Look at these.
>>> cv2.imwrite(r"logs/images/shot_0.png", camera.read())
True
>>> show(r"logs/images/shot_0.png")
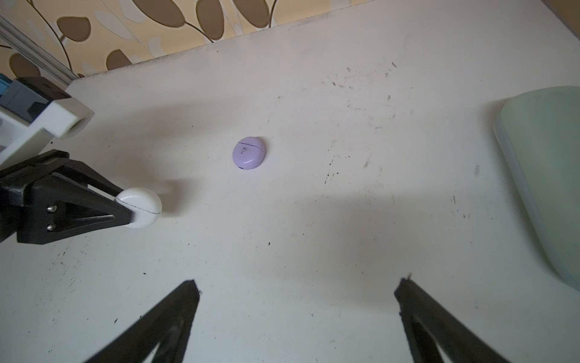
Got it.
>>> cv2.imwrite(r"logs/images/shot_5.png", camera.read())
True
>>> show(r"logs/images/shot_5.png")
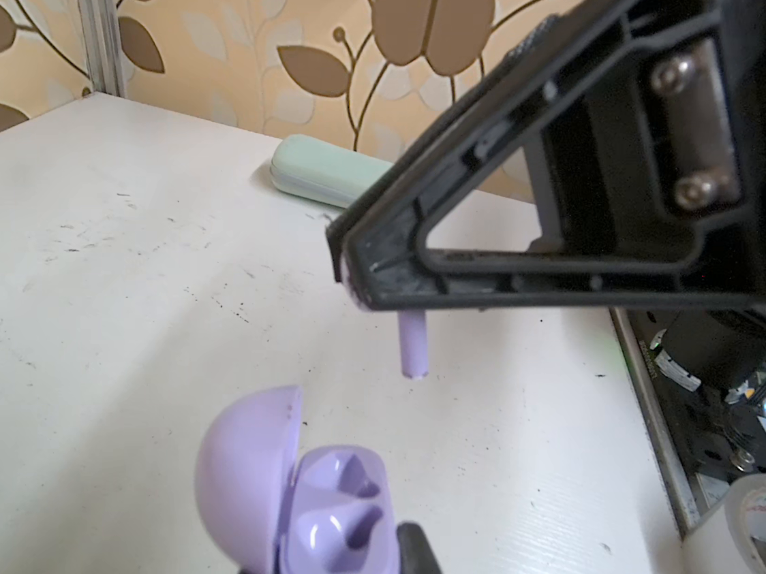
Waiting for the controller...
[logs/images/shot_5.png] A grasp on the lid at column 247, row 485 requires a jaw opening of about 2 centimetres.
